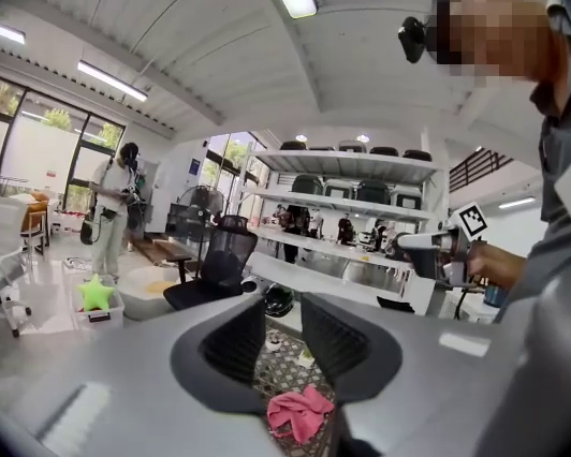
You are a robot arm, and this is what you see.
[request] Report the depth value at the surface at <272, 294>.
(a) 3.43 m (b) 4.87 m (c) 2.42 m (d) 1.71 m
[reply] d
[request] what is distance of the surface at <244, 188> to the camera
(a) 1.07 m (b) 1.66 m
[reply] b
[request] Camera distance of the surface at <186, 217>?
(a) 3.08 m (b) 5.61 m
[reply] a
